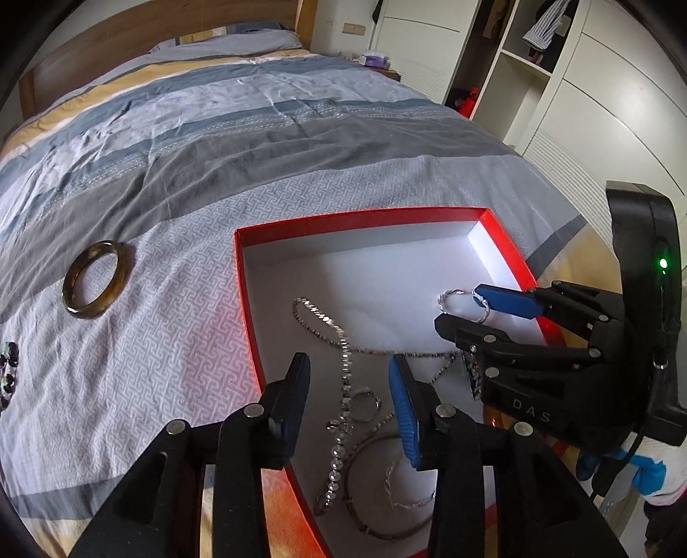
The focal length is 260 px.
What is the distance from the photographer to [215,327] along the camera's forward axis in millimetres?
149

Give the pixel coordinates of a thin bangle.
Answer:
(346, 494)

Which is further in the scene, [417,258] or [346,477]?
[417,258]

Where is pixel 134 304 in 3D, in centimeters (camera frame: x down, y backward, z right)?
(0.8, -14.4, -15.4)

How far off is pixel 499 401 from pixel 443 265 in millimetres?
127

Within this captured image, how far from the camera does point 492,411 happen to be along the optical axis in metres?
0.148

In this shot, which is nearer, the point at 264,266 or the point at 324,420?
the point at 324,420

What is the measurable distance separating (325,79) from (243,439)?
0.760 meters

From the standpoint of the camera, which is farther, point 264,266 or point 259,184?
point 259,184

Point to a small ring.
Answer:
(367, 401)

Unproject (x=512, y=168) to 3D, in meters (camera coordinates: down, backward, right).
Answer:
(-0.223, -0.370, 0.293)

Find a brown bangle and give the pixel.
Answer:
(94, 279)

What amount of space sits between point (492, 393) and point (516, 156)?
553mm

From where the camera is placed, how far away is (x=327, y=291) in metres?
0.172

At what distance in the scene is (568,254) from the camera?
0.254 meters

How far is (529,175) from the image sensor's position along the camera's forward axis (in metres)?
0.375

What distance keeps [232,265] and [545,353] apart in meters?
0.200

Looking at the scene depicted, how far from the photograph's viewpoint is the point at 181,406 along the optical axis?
0.119m

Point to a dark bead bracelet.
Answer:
(6, 368)

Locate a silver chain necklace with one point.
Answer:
(343, 343)

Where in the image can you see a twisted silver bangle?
(465,300)

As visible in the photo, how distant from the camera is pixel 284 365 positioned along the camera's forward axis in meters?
0.145

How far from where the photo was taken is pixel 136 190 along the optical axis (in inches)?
7.99
